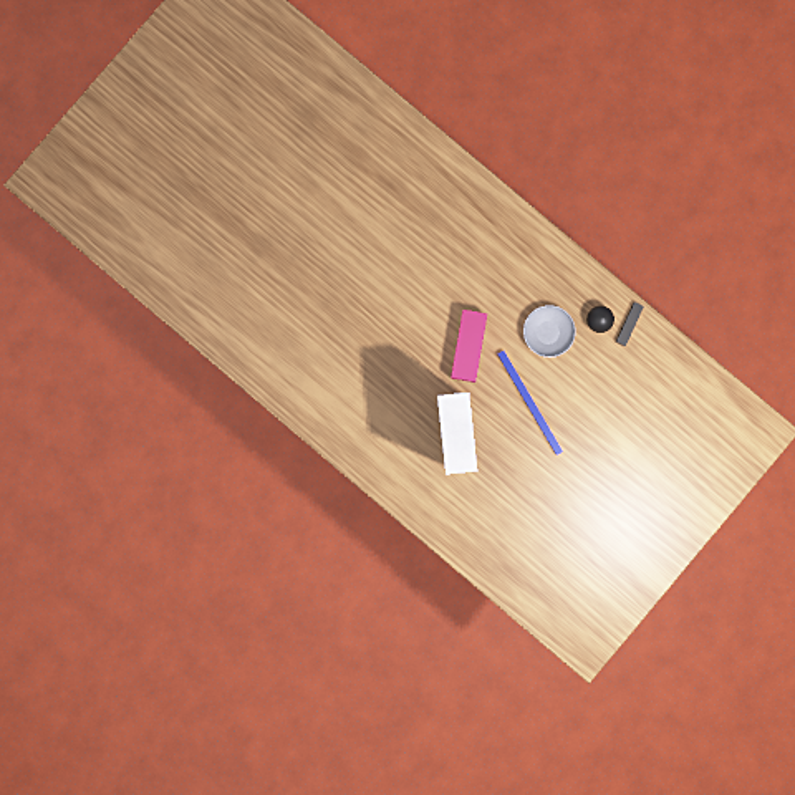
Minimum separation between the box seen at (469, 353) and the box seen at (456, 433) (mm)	23
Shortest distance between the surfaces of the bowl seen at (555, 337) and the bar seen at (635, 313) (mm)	68
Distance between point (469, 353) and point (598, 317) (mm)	206
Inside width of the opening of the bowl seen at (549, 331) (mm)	77
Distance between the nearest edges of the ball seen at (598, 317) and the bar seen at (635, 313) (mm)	18
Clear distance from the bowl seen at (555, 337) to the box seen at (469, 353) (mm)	59
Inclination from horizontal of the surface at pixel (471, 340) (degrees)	0
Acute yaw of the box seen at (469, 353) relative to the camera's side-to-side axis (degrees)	80
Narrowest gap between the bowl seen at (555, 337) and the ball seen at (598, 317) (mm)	20
